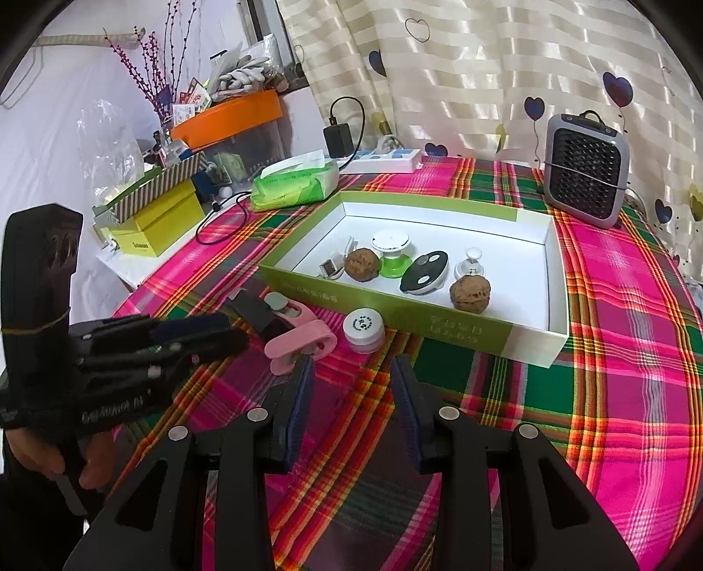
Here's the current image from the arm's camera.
the black oval fob @ (x=425, y=271)/the jar @ (x=364, y=330) farther from lens:
the black oval fob
the orange-lidded bin @ (x=229, y=117) range from camera:
419mm
real distance the black oval fob @ (x=425, y=271) to the jar @ (x=364, y=330):
69mm
point (x=184, y=386) camera range:
187mm
the green-and-white knob @ (x=391, y=253) z distance from camera:
218mm
point (x=418, y=81) distance to camera:
358mm
point (x=412, y=72) distance to camera:
348mm
